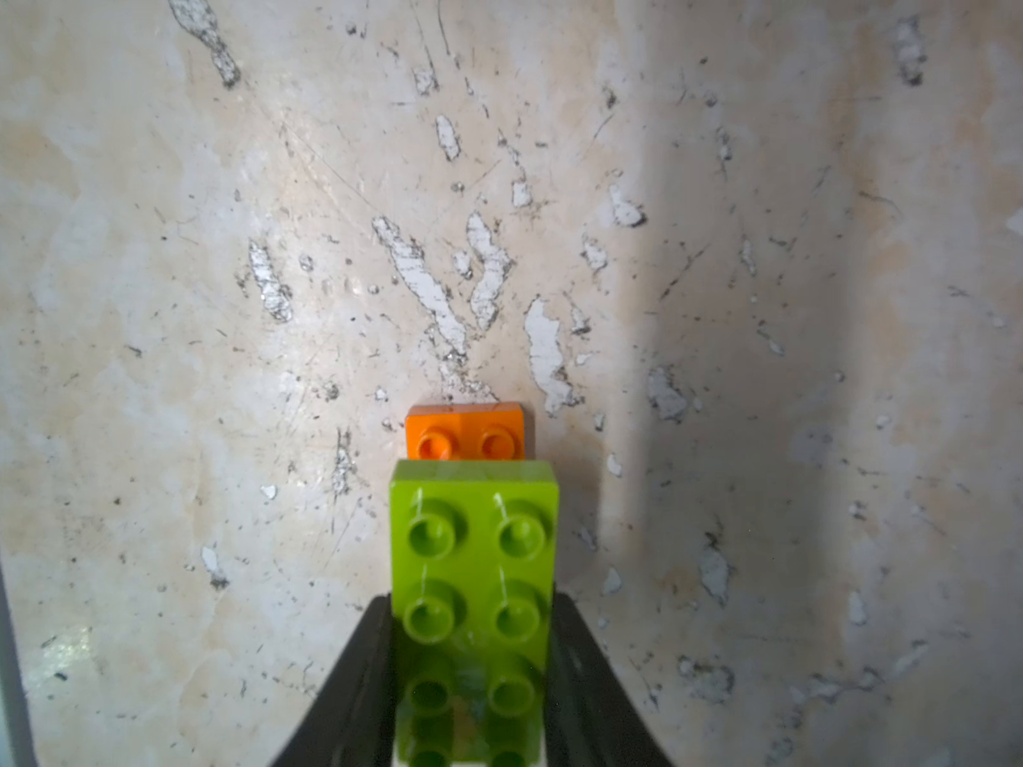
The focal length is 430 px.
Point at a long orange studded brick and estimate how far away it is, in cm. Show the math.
Location: (467, 432)
Opposite edges: (405, 431), (525, 431)
Size in the image = 525 - 405 = 120 px
Real size ~ 3.2 cm
Depth = focal length * real size / size in the image = 430 * 3.2 / 120 = 11.5 cm
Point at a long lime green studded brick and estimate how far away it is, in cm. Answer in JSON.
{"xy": [473, 530], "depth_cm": 7.6}
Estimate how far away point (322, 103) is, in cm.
11.1
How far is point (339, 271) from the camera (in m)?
0.117
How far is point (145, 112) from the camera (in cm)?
11.2
